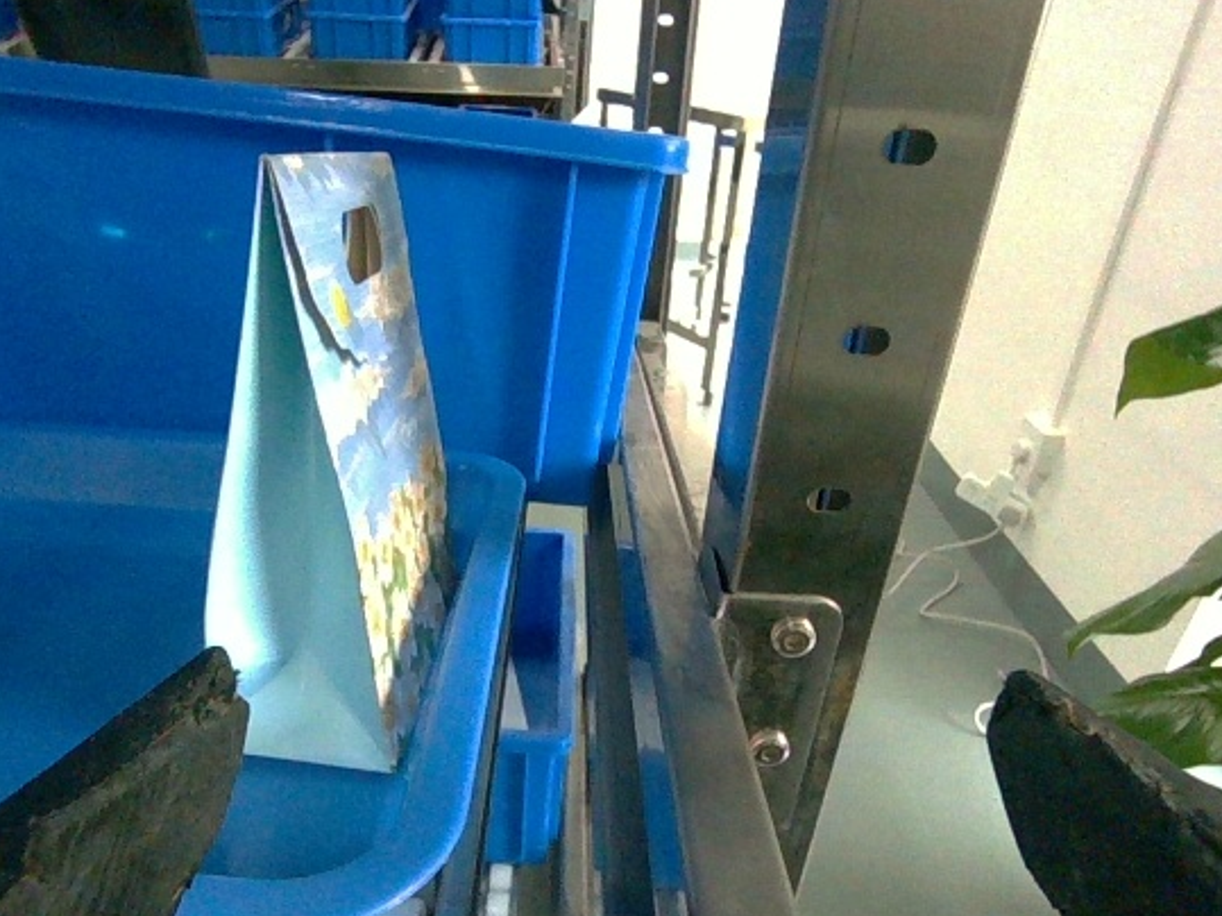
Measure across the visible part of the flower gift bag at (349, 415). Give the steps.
Physical size: about 17.7 cm
Edge pixels: (311, 760), (378, 154)
Size in the image = sqrt((378 - 311)^2 + (760 - 154)^2) = 610 px
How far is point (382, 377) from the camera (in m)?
0.26
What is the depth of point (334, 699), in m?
0.25
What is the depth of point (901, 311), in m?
0.24
